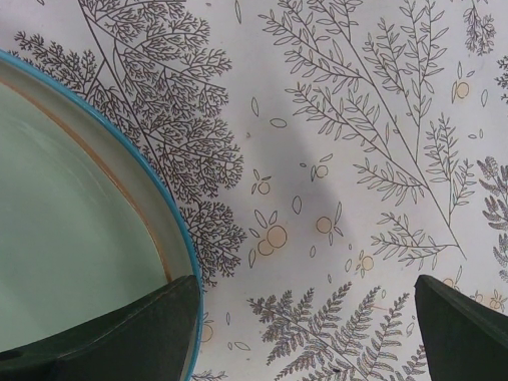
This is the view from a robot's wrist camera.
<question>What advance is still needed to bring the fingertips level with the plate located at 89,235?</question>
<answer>1.6 centimeters</answer>
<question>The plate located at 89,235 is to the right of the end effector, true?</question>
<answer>no</answer>
